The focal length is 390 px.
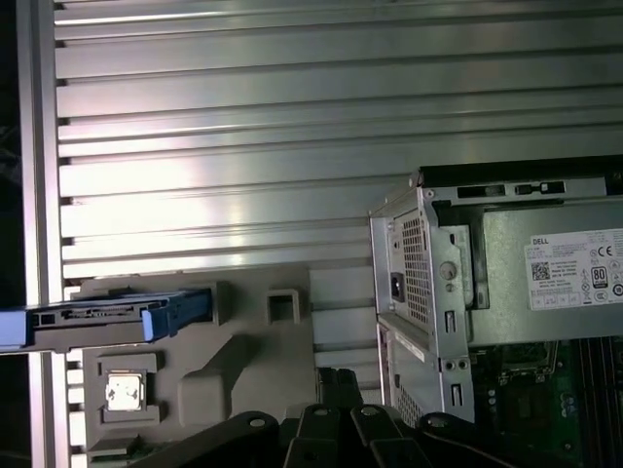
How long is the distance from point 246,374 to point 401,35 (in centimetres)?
36.8

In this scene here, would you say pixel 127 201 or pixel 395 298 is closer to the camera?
pixel 395 298

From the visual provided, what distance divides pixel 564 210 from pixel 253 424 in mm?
210

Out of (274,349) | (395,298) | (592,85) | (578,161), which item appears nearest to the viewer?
(578,161)

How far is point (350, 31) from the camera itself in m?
0.386

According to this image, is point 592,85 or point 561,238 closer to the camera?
point 561,238

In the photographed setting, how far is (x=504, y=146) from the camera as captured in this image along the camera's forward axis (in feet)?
1.258

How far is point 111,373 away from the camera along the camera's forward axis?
347mm

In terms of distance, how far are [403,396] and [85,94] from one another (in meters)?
0.403

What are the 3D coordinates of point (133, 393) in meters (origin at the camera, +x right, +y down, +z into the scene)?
(-0.161, 0.140, 0.345)

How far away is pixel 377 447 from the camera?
91 mm

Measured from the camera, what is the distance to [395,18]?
1.273 ft

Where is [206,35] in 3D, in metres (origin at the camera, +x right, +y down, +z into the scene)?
(-0.105, -0.204, 0.384)

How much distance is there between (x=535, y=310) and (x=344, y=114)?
251 millimetres

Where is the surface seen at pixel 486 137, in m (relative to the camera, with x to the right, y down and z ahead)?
(0.175, -0.101, 0.383)

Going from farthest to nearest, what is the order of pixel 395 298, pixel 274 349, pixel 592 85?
pixel 592 85 > pixel 274 349 > pixel 395 298

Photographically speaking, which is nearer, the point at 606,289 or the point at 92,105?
the point at 606,289

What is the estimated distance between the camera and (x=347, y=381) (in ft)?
0.481

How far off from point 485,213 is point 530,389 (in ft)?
0.753

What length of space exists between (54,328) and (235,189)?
0.661 feet

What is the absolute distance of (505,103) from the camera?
385mm

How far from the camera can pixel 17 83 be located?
38.4 centimetres

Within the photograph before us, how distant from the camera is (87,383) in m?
0.357
